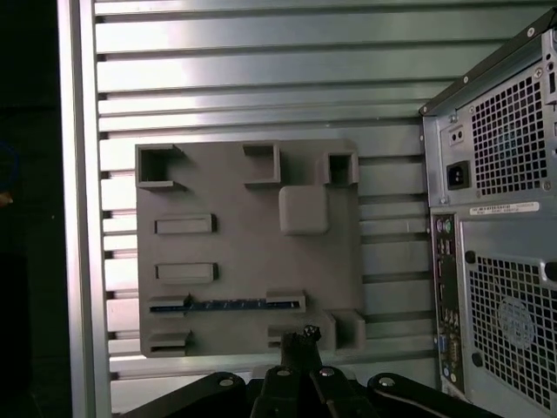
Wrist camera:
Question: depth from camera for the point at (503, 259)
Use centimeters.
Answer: Somewhere near 23.5 cm.

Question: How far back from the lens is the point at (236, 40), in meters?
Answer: About 0.347 m from the camera.

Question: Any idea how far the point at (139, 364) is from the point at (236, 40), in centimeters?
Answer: 33.6 cm or so.

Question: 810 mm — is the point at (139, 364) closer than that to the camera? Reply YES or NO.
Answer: YES.

